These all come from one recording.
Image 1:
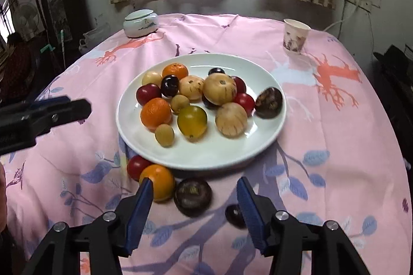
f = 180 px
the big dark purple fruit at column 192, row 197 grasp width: 0.04 m
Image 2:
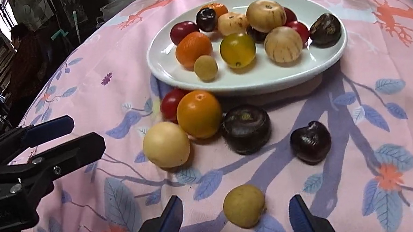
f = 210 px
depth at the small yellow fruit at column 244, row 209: 0.13 m
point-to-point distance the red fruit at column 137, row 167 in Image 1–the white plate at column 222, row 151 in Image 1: 0.10 m
